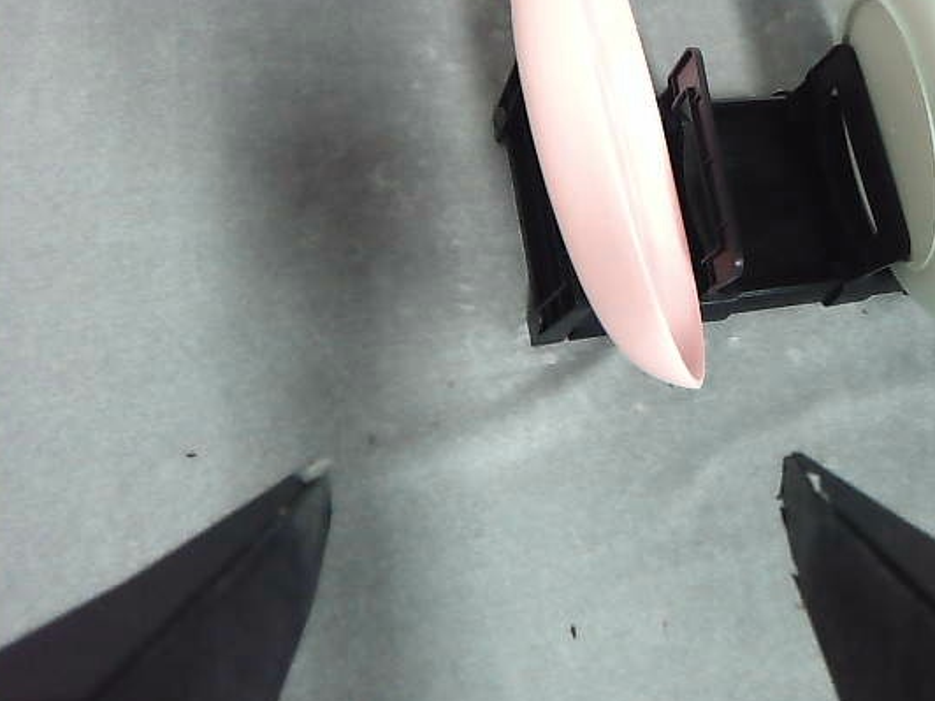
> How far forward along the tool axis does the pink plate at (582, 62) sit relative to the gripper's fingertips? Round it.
I'd say 5 in.
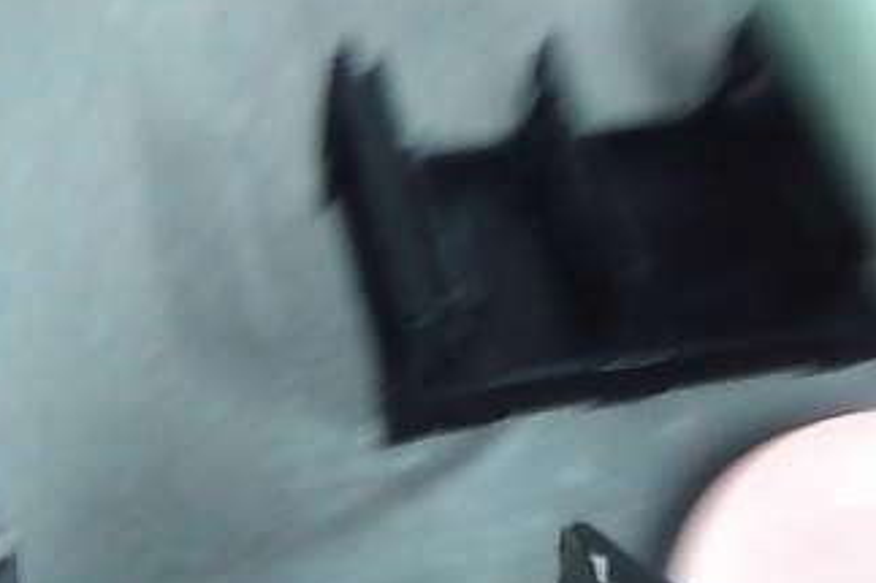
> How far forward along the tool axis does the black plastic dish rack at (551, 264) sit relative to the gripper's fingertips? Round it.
I'd say 13 in.
